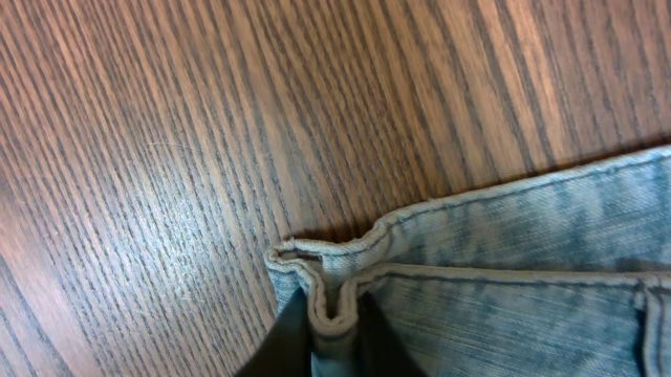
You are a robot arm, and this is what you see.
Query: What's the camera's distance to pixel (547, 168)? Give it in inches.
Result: Roughly 3.6 inches.
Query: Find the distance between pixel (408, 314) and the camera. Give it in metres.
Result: I'd estimate 0.099 metres.
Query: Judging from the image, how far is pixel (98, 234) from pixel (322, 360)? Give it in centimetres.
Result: They're about 8.2 centimetres apart.
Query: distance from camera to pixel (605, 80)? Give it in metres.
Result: Roughly 0.087 metres.
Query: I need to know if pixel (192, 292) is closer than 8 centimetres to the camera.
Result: no
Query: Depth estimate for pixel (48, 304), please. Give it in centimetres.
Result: Roughly 11.3 centimetres.
